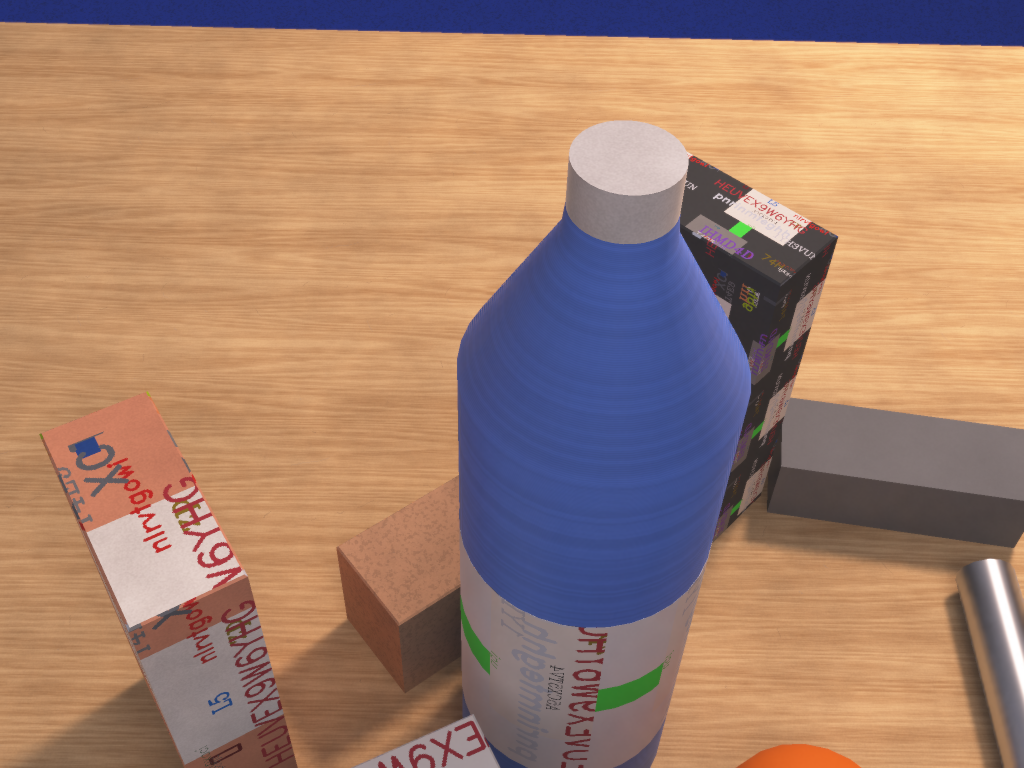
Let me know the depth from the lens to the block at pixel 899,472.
Around 58.5 cm
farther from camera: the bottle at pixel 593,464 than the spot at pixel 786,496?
No
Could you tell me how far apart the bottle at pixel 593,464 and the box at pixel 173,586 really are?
Around 14.0 cm
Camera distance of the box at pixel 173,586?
Around 37.6 cm
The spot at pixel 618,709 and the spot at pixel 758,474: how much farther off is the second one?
Around 15.3 cm
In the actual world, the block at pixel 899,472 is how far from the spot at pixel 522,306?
Around 31.8 cm
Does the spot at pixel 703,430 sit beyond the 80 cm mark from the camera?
No
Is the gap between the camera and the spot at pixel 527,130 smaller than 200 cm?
Yes
